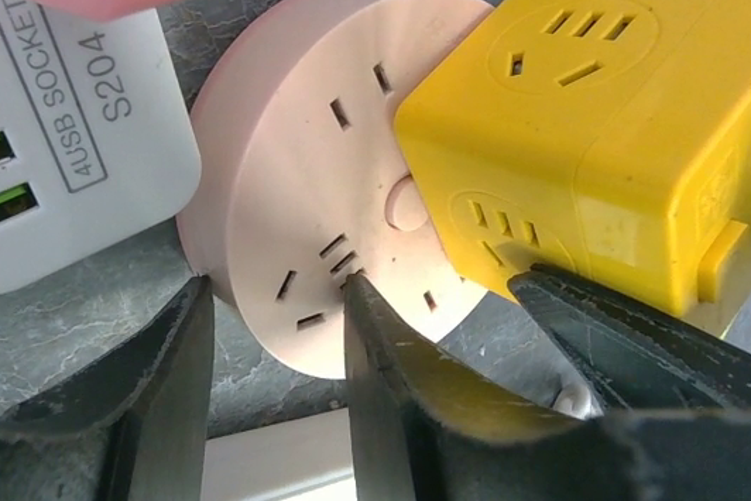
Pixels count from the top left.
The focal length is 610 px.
How far is the yellow cube plug from the end effector fingertips?
Answer: 8.1 centimeters
